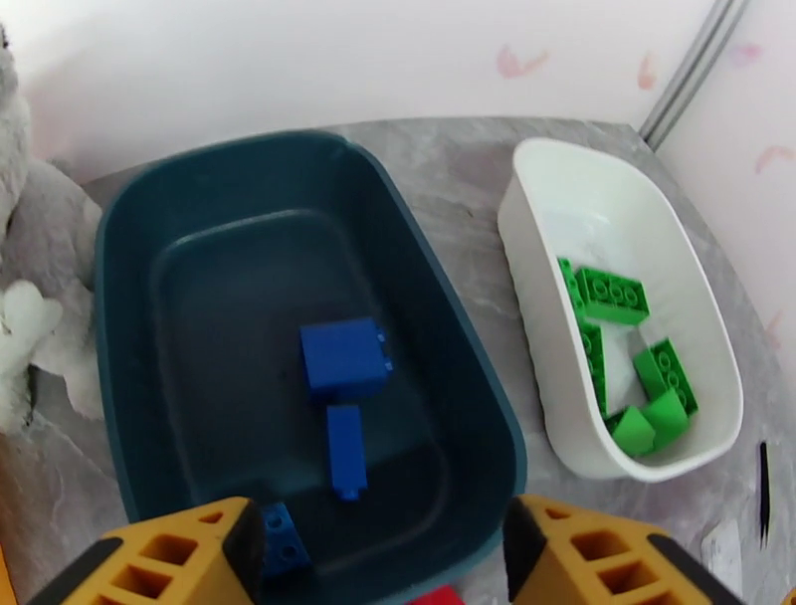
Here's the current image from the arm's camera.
Suppose the image is cut in two down the middle and only the right piece is saved. Is the plush dog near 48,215 in the saved piece?
no
Going left to right through the image, is the plush dog the first of the blue brick near 343,421 and the plush dog you would count?
yes
